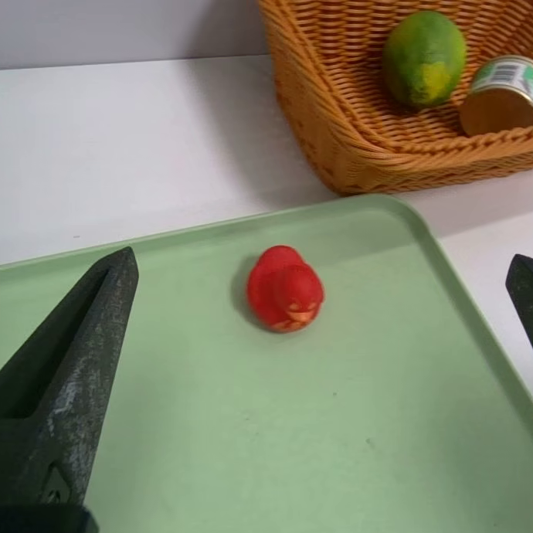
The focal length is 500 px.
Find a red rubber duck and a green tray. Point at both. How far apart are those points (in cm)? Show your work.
Red rubber duck: pixel (285, 292), depth ≈ 27.3 cm
Green tray: pixel (343, 433), depth ≈ 27.8 cm
Gap in the image plane ≈ 8.5 cm
Depth gap = 27.8 − 27.3 = 0.5 cm
Straight-line distance = √(gap in the image plane² + depth gap²) = √(8.5² + 0.5²) = 8.5 cm
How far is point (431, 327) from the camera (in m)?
0.330
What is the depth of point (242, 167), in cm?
36.2
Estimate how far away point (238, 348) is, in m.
0.288
